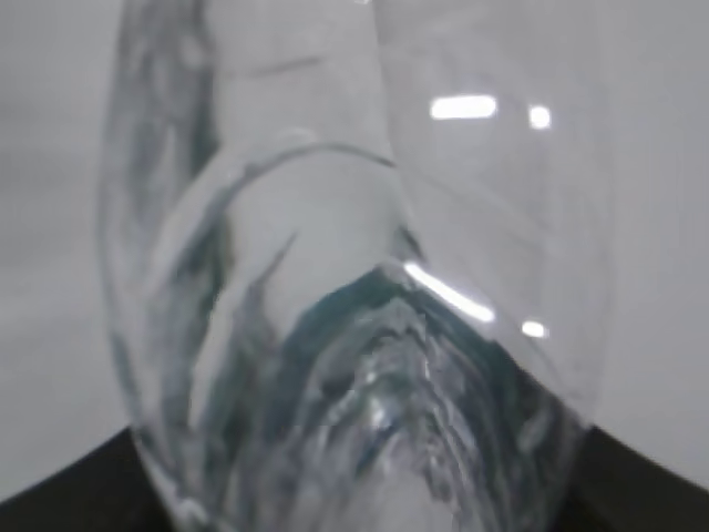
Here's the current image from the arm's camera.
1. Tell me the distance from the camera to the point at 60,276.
212 millimeters
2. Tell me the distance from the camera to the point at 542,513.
75 millimeters
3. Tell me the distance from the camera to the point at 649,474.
70 millimeters
